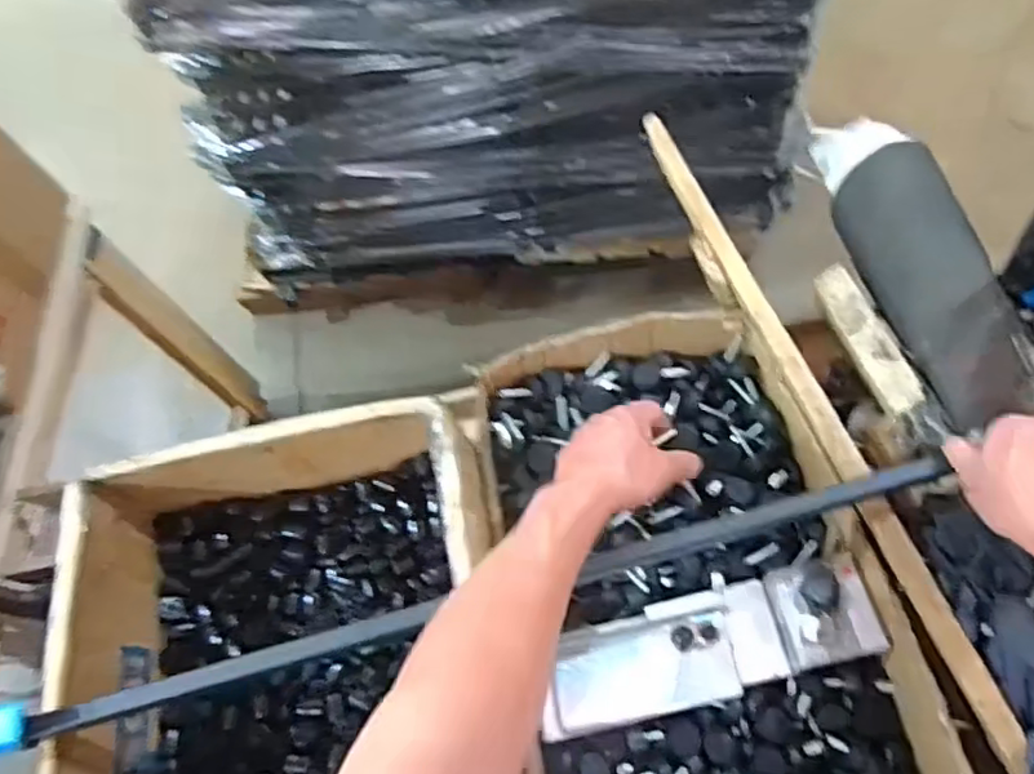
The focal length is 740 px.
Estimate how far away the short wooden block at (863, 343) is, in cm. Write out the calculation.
Endpoints: (826, 269), (915, 418)
Actual size ≈ 17.5 cm
Size in the image = sqrt((915 - 826)^2 + (418 - 269)^2) = 174 px
Depth = focal length * actual size / size in the image = 740 * 17.5 / 174 = 74.4 cm
